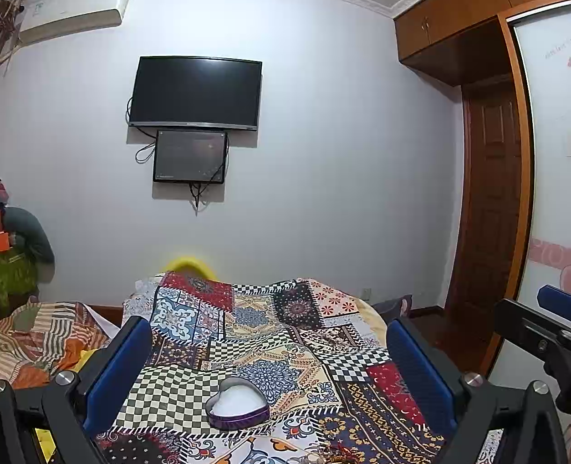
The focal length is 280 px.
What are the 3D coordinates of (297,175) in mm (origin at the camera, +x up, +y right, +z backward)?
(344, 72, -1672)

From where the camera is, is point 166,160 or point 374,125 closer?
point 166,160

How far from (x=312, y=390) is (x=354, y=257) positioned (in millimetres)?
1514

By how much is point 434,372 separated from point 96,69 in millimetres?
1970

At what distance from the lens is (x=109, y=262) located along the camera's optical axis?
1.425 metres

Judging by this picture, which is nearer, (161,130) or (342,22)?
(161,130)

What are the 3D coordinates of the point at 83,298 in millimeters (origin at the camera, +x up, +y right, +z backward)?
(-415, -1269, -1395)

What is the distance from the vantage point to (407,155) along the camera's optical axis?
6.161 feet

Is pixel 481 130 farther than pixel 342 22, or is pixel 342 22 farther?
pixel 481 130

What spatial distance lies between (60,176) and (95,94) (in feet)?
1.785

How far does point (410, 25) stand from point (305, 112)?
46.19 inches

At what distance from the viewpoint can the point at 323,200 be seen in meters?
1.742

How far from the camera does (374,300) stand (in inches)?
78.20

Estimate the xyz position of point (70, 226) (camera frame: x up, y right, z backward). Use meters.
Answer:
(0.045, -1.284, -1.317)

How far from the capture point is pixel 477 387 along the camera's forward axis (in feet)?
0.209

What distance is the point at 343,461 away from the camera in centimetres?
26.1

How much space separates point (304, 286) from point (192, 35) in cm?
159.4

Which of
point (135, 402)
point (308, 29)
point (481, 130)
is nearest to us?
point (135, 402)

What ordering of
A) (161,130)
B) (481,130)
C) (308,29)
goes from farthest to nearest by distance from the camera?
(481,130)
(308,29)
(161,130)

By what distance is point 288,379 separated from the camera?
0.476 metres

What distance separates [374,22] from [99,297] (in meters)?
2.785

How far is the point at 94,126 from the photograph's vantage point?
128.2cm

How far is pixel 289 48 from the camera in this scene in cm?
153.6
